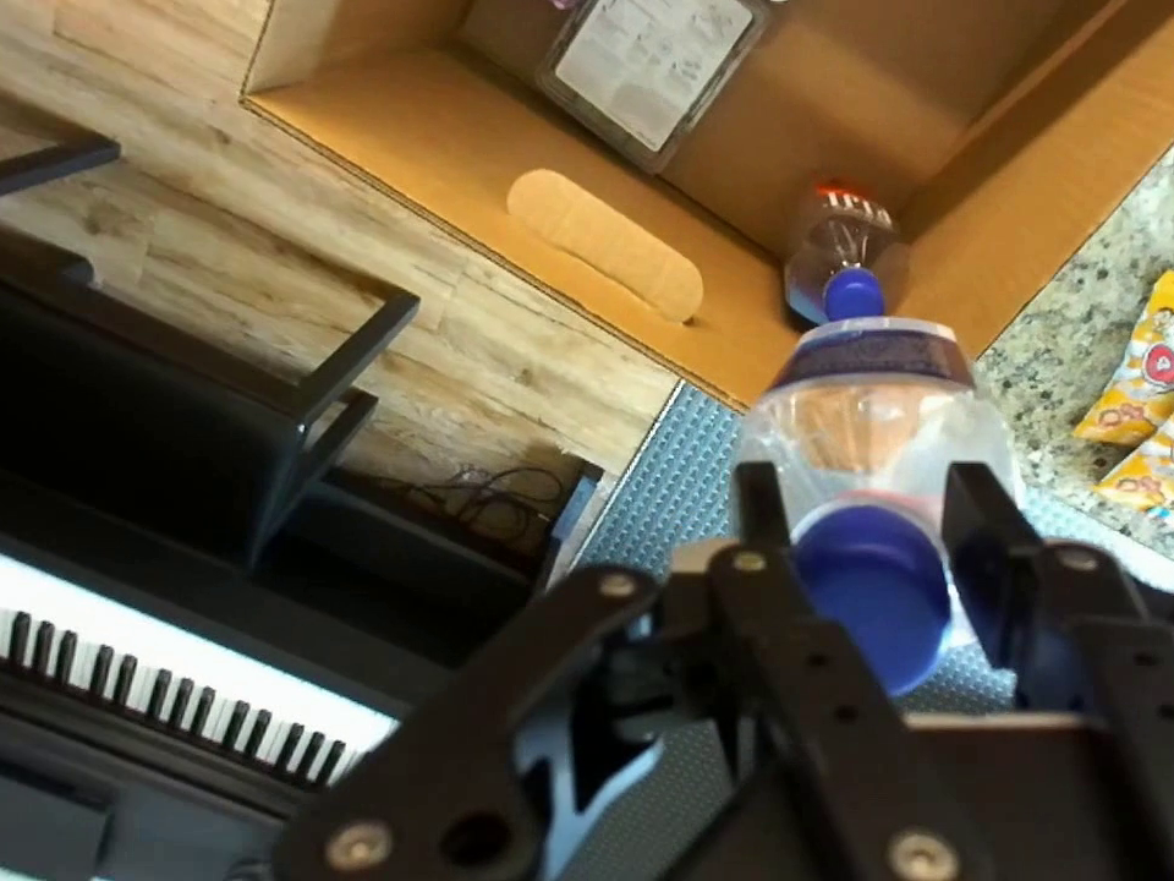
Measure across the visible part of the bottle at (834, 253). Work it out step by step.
Actual span ≈ 6.5 cm
Endpoints: (790, 253), (906, 253)
Span in the image = 906 - 790 = 116 px
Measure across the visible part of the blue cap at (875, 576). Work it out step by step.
Actual span ≈ 3.0 cm
Endpoints: (823, 517), (940, 650)
Span in the image = sqrt((940 - 823)^2 + (650 - 517)^2) = 177 px
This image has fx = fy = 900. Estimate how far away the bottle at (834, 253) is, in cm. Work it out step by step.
Depth = focal length * actual span / span in the image = 900 * 6.5 / 116 = 50.4 cm
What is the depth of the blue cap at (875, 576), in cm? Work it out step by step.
Depth = focal length * actual span / span in the image = 900 * 3.0 / 177 = 15.3 cm
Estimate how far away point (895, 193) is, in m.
0.606
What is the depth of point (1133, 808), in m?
0.081
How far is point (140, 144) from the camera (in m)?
1.465
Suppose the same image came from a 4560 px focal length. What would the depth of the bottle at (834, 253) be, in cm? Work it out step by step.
Depth = focal length * actual span / span in the image = 4560 * 6.5 / 116 = 255.5 cm
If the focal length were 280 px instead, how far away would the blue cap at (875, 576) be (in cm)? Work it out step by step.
Depth = focal length * actual span / span in the image = 280 * 3.0 / 177 = 4.7 cm
